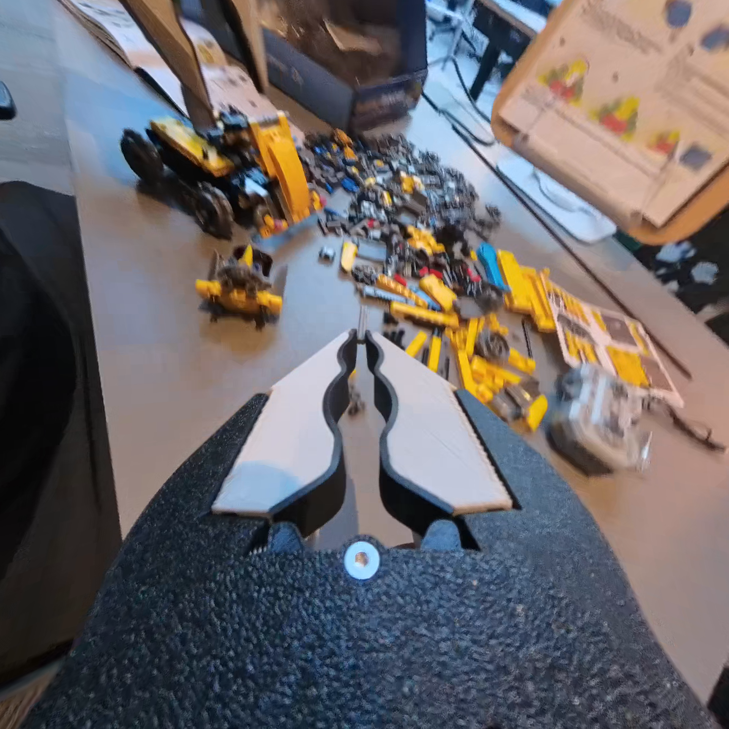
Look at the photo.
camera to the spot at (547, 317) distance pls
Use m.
0.339
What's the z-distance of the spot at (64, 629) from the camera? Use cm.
19.5
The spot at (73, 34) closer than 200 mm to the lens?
No
